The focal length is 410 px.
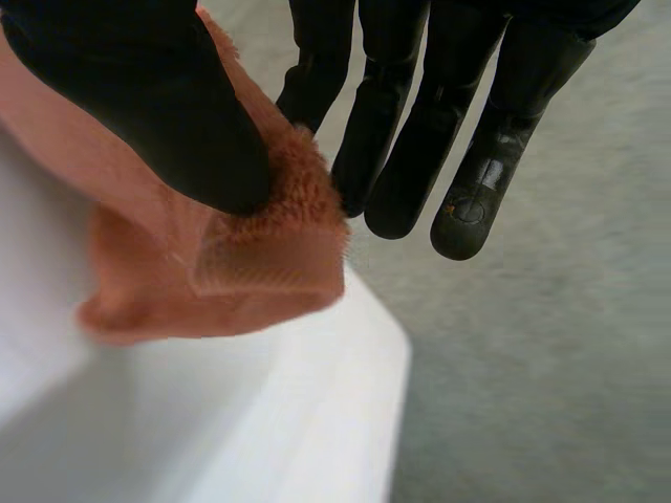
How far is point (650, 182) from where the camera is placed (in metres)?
0.618

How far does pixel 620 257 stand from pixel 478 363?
298 millimetres

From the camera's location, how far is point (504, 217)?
0.687 metres

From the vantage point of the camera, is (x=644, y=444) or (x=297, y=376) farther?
(x=644, y=444)

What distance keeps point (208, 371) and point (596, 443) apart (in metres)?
0.754

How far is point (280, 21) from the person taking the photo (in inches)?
27.27

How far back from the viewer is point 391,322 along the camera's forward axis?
30.39 inches

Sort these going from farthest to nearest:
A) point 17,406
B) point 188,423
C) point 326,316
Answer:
point 326,316 → point 188,423 → point 17,406

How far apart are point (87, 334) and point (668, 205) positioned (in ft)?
2.528

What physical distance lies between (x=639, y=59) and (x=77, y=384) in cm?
76.8

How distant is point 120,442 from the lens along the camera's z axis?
0.276m

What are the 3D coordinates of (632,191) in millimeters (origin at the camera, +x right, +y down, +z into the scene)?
(461, -87, 627)

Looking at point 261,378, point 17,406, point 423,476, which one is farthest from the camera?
point 423,476

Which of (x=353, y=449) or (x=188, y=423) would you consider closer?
(x=188, y=423)

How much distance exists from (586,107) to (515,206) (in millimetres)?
176

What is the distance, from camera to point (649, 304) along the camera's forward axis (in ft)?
2.181

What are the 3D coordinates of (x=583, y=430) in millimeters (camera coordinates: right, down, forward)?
(463, 335, 752)

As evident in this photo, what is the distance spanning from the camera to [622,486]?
30.01 inches

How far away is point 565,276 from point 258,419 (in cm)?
56.4

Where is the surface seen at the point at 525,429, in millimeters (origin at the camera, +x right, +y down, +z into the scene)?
(370, 346, 782)

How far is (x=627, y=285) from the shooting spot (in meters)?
0.666

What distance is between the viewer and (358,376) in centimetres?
56.0

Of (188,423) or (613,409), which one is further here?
(613,409)
